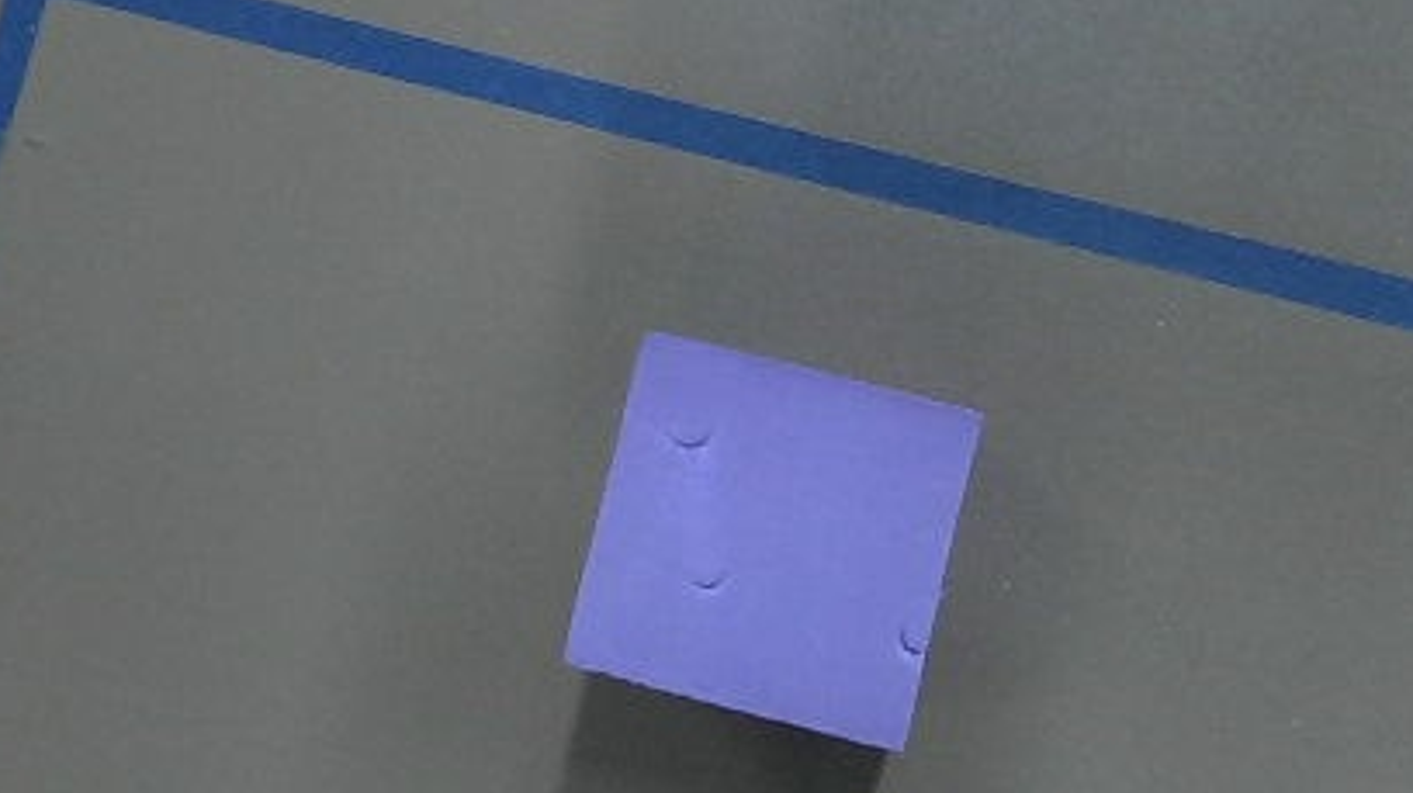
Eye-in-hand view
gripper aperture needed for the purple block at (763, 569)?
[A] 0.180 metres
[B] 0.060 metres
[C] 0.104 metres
[B] 0.060 metres
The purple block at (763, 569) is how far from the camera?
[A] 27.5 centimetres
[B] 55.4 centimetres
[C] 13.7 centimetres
[A] 27.5 centimetres
